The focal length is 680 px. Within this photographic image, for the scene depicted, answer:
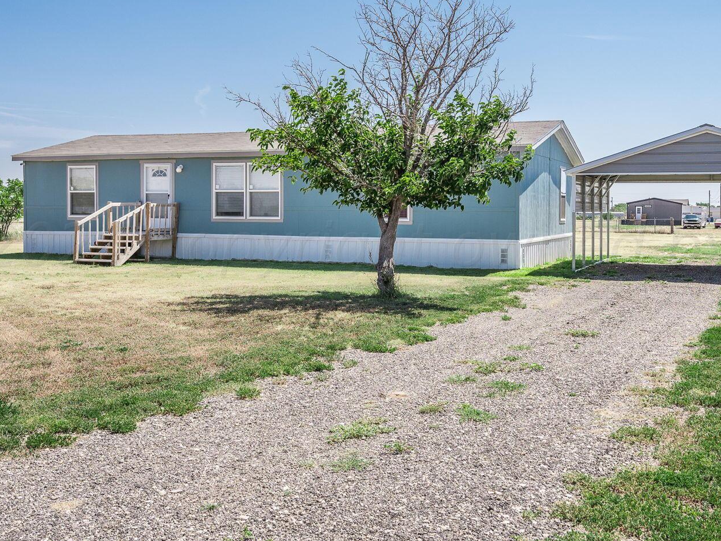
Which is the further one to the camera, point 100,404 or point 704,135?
point 704,135

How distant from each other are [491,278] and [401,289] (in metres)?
2.98

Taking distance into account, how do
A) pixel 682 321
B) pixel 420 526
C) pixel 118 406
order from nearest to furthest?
pixel 420 526, pixel 118 406, pixel 682 321

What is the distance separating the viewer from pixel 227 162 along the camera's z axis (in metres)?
18.9

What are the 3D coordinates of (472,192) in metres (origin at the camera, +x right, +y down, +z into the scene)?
(1.77, -1.23, 10.64)

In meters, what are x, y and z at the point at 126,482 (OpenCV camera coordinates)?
(-1.28, 1.16, 3.88)

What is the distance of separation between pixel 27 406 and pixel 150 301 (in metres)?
5.61

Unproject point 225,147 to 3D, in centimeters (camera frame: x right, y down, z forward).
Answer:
(-366, -336, 1881)

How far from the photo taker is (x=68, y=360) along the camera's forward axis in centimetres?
679

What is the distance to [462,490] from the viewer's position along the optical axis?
3663 millimetres

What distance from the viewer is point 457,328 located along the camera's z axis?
8734 millimetres

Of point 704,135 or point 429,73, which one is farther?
point 704,135

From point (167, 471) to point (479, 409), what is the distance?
231cm

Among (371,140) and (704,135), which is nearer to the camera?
(371,140)

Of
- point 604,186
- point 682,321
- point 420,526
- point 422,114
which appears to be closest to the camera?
point 420,526

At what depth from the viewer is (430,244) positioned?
55.5 ft

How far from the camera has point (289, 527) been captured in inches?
129

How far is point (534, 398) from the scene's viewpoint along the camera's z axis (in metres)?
5.43

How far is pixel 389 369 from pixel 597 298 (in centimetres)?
622

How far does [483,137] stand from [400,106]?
1.51m

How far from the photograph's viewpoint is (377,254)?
17704mm

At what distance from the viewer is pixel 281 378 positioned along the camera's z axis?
20.3 feet

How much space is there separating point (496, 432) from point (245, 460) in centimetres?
166
